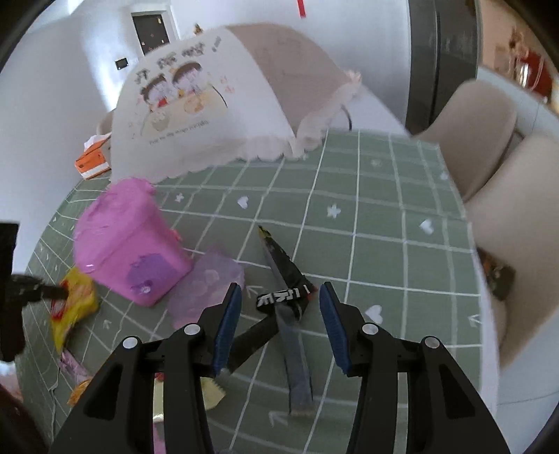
Q: how much farther is point (258, 81) compared to point (306, 339)
A: 4.8 inches B: 2.9 inches
A: A: 4.8 inches
Q: Depth-wise, point (98, 189) or point (328, 67): which comes first?
A: point (328, 67) B: point (98, 189)
A: B: point (98, 189)
Q: If you measured from the camera, would point (303, 388) or point (215, 103) be closer?
A: point (303, 388) B: point (215, 103)
A: A: point (303, 388)
Q: Tell me if point (398, 330) is beyond 10 inches from the camera.
A: Yes B: No
A: B: No
